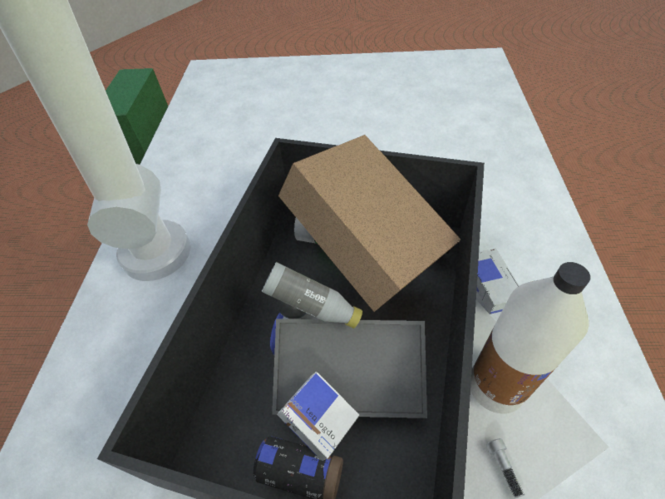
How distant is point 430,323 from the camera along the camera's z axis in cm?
73.6

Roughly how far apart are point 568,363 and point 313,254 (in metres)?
0.49

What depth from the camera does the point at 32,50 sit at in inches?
19.79

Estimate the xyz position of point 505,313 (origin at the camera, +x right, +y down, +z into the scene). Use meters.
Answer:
(0.208, 0.077, 0.497)

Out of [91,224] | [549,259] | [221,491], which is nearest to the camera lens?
[221,491]

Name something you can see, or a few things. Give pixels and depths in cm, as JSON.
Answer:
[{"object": "bolt", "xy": [504, 465], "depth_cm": 57.6}, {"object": "box", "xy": [318, 416], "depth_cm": 55.7}, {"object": "bottle", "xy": [310, 296], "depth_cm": 58.7}]

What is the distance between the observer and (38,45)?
500 mm

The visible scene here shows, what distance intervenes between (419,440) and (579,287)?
0.34 meters

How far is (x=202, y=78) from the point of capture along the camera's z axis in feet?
4.33

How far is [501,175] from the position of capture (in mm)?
967

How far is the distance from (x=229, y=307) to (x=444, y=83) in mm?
927

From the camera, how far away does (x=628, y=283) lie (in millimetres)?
1508

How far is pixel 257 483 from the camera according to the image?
0.59 m

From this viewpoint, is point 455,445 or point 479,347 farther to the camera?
point 479,347

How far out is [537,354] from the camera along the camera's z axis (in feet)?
1.57

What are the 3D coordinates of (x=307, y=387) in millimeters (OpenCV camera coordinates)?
(-35, 190, 571)

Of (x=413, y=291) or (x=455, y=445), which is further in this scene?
(x=413, y=291)

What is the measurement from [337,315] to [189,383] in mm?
251
